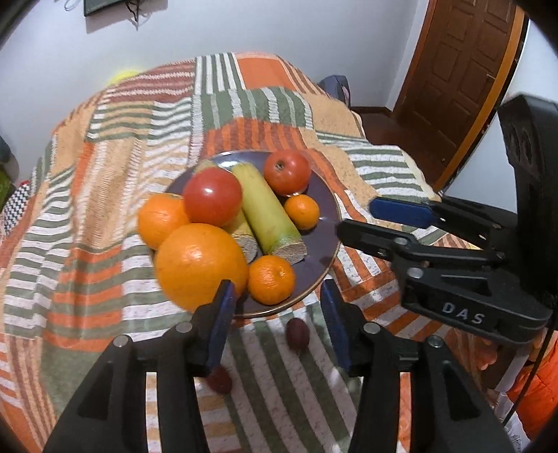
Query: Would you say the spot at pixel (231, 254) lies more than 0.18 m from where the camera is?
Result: no
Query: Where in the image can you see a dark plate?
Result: (323, 244)
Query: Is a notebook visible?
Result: no
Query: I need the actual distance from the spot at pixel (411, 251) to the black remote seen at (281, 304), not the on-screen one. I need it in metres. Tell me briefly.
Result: The camera can't see the black remote from here.
